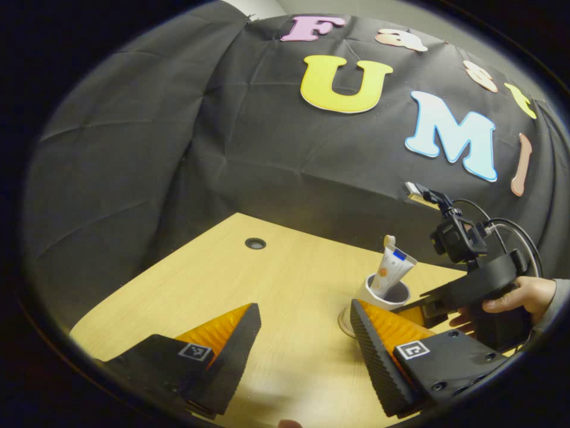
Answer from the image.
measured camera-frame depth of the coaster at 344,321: 11.2 inches
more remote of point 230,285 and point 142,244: point 142,244
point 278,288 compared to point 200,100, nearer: point 278,288
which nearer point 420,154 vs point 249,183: point 420,154
